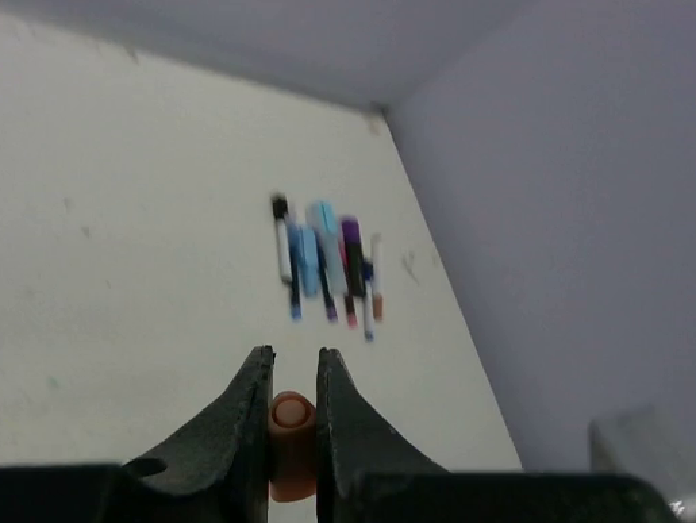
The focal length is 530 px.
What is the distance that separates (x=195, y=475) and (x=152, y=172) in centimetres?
45.3

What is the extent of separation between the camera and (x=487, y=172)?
0.814m

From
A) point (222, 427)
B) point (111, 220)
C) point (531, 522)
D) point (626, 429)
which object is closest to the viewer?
point (531, 522)

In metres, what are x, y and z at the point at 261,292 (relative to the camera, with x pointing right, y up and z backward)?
(-0.085, -0.031, -0.515)

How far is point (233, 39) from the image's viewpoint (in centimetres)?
63.6

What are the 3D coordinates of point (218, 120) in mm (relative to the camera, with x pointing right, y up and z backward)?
(-141, 152, -569)

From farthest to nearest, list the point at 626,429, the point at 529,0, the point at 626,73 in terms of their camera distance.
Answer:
the point at 529,0 → the point at 626,73 → the point at 626,429

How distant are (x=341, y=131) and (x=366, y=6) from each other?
0.530 feet

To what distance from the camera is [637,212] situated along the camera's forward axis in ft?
2.254

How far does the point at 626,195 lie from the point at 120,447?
0.656m

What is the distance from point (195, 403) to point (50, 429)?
10.9 centimetres

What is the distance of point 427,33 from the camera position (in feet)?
2.549

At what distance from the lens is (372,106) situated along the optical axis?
832mm

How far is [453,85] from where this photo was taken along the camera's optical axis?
0.845 m

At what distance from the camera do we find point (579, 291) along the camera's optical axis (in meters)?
0.735

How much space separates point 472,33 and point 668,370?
0.553m

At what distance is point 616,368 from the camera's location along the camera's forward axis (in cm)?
70.7

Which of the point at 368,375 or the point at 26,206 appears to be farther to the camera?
the point at 368,375

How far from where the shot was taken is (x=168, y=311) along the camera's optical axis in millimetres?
434

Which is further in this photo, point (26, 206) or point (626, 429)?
point (26, 206)

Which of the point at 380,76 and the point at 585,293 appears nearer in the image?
the point at 585,293

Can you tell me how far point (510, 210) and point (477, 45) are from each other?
261 millimetres

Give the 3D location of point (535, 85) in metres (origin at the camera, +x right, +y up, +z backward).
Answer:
(0.269, 0.252, -0.763)
